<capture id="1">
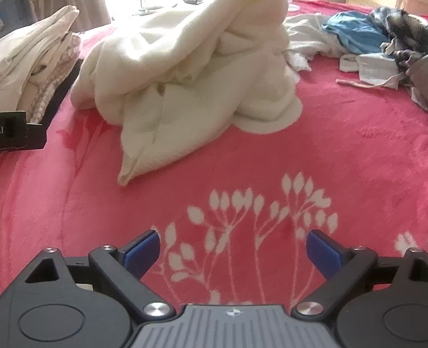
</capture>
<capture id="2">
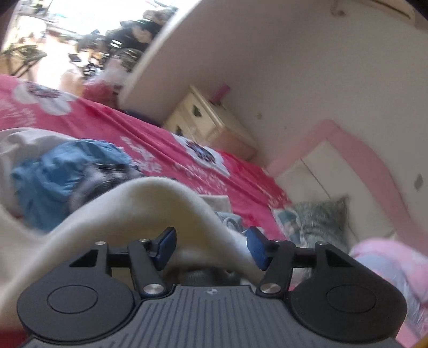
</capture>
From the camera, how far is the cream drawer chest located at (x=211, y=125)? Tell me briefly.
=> About 1070 mm from the camera.
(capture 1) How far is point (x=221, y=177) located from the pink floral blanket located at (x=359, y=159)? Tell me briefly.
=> They're about 166 mm apart.
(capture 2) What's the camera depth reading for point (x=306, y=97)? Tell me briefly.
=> About 1106 mm from the camera.
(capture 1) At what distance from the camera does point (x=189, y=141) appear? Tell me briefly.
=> Roughly 301 mm from the viewpoint.
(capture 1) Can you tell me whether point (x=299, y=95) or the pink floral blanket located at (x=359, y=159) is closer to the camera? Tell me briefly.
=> Should be the pink floral blanket located at (x=359, y=159).
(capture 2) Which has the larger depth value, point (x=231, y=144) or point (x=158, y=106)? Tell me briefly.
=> Point (x=158, y=106), I'd say.
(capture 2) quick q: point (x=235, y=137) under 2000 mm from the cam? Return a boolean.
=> true
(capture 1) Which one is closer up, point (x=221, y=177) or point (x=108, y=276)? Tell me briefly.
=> Pretty sure it's point (x=108, y=276).
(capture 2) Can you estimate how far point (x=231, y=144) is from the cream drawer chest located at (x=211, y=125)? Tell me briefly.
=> 160 mm
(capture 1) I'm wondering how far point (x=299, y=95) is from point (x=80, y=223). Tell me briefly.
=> Straight line: 342 mm.
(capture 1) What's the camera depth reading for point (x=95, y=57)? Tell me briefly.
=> 332 mm, roughly.
